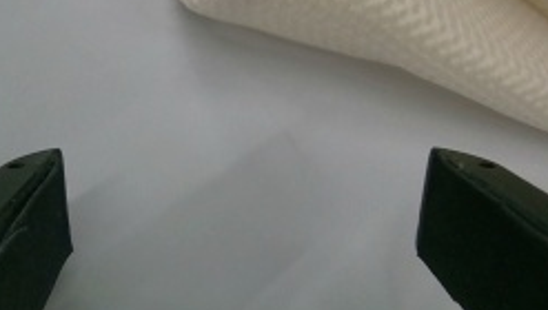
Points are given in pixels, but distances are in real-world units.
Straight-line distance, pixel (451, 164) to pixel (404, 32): 6.1 cm.
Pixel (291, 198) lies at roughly 13.6 cm from the camera.
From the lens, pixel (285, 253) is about 12.8 cm away.
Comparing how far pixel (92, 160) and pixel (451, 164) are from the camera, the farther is pixel (92, 160).
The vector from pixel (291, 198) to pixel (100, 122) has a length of 5.6 cm.
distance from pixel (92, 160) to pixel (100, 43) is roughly 3.7 cm
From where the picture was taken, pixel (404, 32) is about 14.1 cm away.
